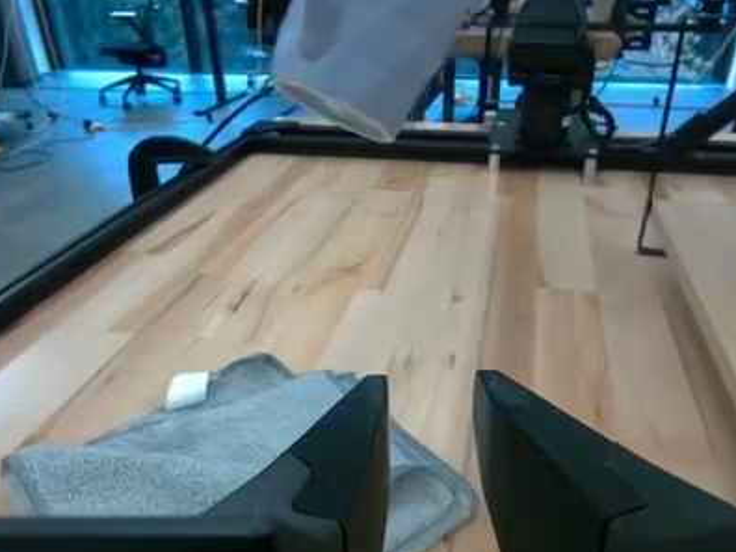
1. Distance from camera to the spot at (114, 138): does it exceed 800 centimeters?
No.
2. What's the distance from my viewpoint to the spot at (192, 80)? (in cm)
Roughly 507.2 centimeters.
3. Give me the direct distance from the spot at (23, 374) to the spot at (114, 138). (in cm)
Roughly 417.6 centimeters.
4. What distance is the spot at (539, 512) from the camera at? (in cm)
Roughly 7.3 centimeters.
